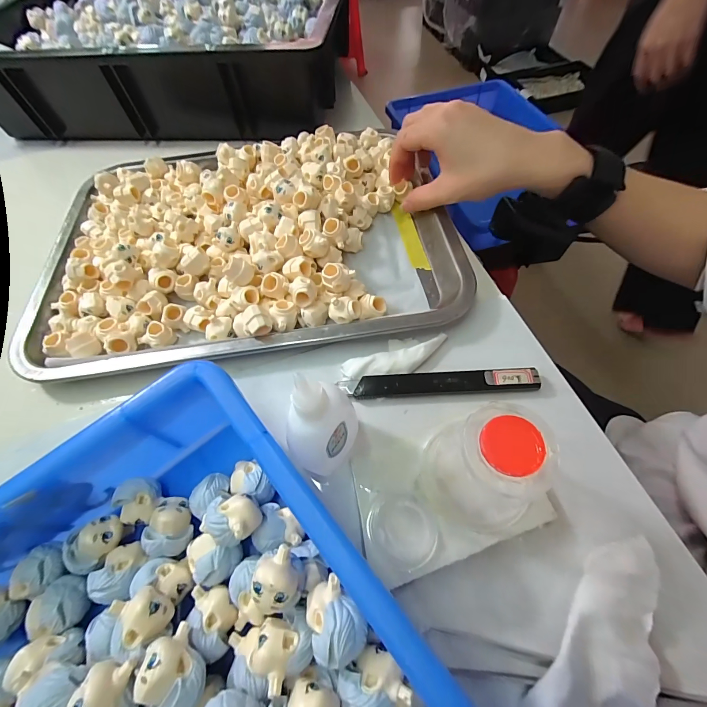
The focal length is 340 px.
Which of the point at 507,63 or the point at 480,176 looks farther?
the point at 507,63

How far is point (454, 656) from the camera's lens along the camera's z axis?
6.38 inches

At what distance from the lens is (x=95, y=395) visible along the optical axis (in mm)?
246

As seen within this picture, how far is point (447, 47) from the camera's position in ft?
6.76

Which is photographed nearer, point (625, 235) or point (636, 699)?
point (636, 699)

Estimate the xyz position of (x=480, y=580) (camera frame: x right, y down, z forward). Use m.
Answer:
(0.066, 0.118, 0.177)

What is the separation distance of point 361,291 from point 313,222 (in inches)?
2.83

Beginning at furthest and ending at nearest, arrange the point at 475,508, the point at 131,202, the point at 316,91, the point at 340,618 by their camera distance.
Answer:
the point at 316,91
the point at 131,202
the point at 475,508
the point at 340,618

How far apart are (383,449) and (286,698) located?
0.12 m

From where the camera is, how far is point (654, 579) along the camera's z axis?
16.2 centimetres

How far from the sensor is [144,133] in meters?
0.40

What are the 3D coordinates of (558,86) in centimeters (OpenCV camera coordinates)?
(108.7, -141.5, 177.1)

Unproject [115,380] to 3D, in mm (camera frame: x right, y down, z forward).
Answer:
(-179, 20, 250)

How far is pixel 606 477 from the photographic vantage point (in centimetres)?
20.2

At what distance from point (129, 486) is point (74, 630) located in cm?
6.6

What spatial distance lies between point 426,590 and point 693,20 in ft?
2.82

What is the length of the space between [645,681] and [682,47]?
833 millimetres

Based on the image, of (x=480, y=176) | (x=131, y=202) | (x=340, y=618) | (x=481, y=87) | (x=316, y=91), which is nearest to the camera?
(x=340, y=618)

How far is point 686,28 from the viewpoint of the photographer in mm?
518

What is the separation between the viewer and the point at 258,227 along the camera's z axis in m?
0.28

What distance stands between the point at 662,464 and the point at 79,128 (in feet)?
2.45

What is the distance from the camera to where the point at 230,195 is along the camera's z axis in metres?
0.29

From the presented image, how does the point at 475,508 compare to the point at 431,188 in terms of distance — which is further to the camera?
the point at 431,188
